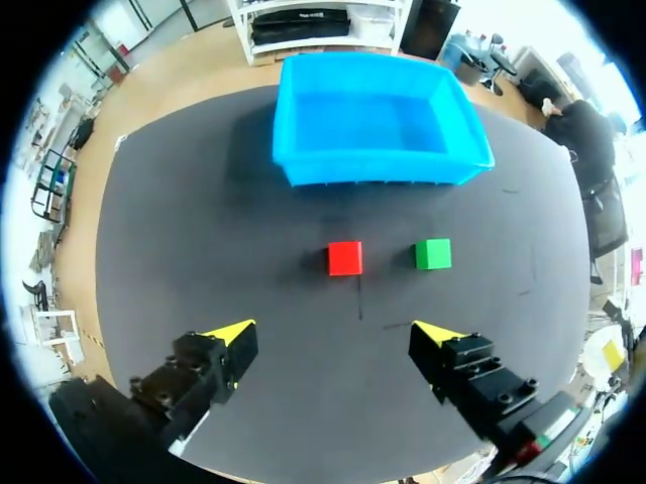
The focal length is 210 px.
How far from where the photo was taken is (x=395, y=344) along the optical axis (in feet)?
0.701

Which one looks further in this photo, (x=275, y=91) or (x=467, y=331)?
(x=275, y=91)

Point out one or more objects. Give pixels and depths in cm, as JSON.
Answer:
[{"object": "red cube", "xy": [345, 257], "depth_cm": 19.5}, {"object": "blue plastic box", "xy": [372, 166], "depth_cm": 19.1}]

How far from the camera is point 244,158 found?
23.7 cm

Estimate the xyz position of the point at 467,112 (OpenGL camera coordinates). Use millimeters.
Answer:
(166, 165, -182)

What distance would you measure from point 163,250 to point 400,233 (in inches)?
12.03

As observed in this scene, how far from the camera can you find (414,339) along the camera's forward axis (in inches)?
3.62

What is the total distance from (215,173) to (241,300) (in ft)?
0.539

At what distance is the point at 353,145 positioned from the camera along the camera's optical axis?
0.235m

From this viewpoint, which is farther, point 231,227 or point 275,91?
point 275,91

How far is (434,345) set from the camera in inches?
2.88

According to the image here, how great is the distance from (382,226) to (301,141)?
0.141 meters

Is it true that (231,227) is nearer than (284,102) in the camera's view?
No

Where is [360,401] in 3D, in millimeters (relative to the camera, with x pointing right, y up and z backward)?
(34, -186, -204)

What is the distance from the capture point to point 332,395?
0.205m

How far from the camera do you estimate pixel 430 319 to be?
0.713 ft

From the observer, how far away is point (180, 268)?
8.61 inches

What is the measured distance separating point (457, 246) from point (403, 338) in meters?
0.127
